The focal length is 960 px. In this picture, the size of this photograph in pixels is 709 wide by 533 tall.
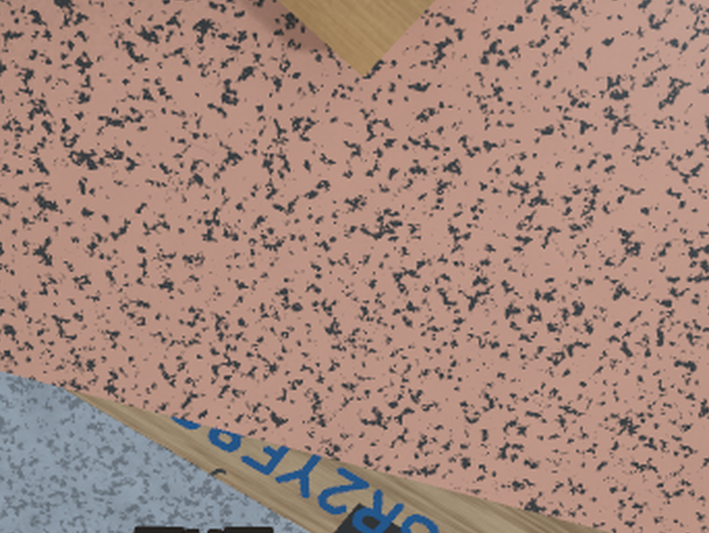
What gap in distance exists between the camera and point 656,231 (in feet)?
1.197

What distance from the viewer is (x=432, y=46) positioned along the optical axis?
0.339m

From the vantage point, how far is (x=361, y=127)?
351mm

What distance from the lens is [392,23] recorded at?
29.8cm

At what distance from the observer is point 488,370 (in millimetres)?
391

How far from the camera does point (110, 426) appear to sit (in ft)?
4.301
